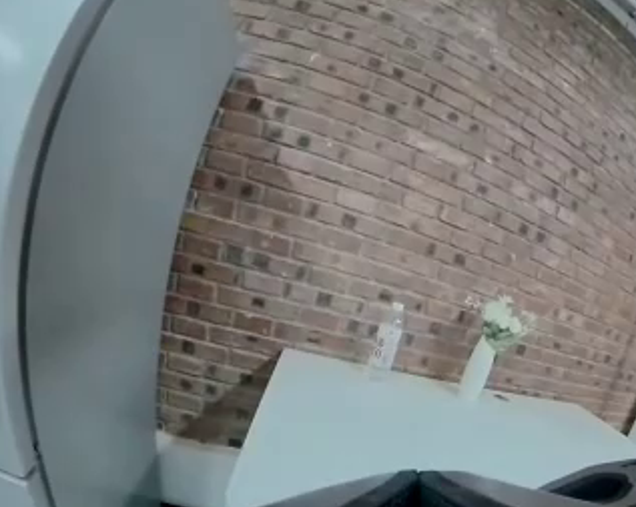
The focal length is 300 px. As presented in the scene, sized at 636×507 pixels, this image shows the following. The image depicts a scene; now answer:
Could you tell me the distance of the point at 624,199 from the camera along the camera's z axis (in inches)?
34.43

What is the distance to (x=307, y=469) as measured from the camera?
38.0 centimetres

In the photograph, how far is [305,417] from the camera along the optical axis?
527 mm

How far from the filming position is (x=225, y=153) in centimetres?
87.3

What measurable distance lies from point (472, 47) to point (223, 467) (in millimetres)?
1594

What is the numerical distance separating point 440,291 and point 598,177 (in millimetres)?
822

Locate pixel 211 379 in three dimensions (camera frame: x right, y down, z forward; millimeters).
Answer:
(-335, 362, 886)

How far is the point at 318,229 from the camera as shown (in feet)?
2.878

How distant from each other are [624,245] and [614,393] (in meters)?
0.751

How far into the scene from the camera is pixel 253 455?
1.279 ft

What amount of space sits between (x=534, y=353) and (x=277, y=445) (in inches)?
38.63

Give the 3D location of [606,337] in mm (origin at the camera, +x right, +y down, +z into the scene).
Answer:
(1220, 311, 884)

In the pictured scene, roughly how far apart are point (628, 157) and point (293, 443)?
5.218 feet

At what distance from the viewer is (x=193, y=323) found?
88.2 centimetres

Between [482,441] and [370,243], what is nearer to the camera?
[482,441]

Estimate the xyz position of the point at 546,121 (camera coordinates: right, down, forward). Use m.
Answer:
(0.753, -0.518, 0.868)

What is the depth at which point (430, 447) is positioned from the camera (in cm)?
48.4

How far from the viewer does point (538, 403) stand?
2.665ft

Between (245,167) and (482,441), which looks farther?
(245,167)

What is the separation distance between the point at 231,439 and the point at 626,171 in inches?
72.74
